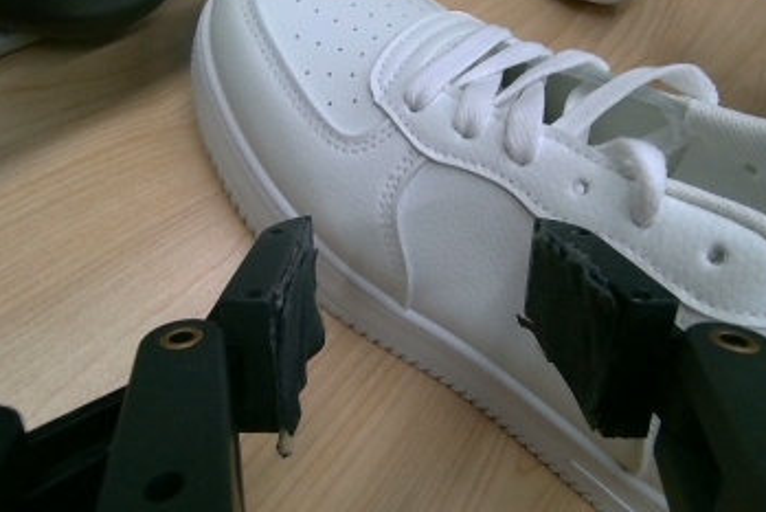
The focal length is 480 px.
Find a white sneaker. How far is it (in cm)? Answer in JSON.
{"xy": [369, 132], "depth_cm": 13.6}
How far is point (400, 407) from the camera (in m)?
0.164
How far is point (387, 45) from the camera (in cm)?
14.2
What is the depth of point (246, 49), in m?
0.148
